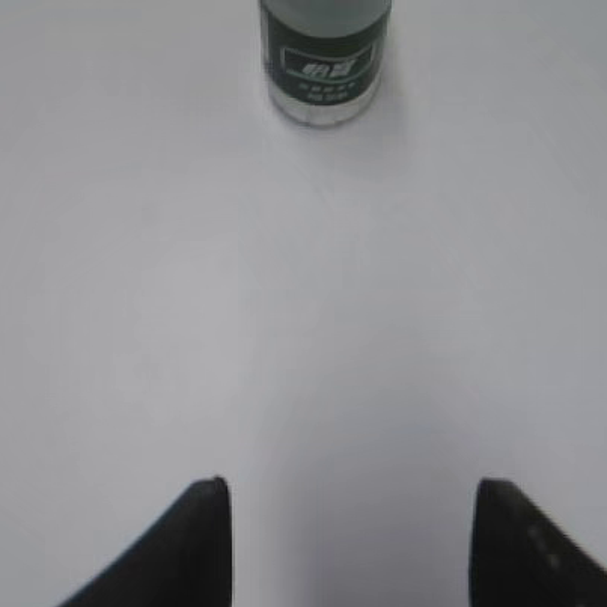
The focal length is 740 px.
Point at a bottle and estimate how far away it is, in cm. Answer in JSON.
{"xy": [323, 44], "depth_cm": 31.2}
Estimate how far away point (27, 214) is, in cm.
36.4
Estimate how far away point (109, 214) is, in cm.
36.6
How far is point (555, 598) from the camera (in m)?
0.082
